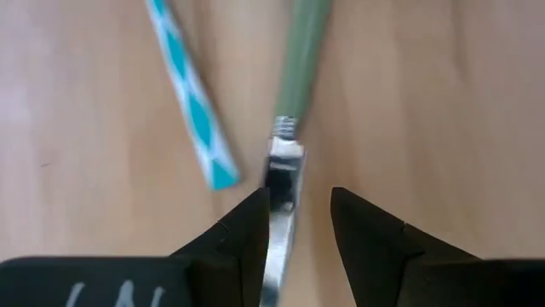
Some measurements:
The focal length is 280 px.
* **L/R offset from the gripper to the light blue patterned-handled knife at x=220, y=170:** 0.035 m left
* **gap fingertips the green-handled utensil at x=298, y=50:** 0.069 m
* **the light blue patterned-handled knife at x=220, y=170 approach-axis distance ahead of gripper:** 0.018 m
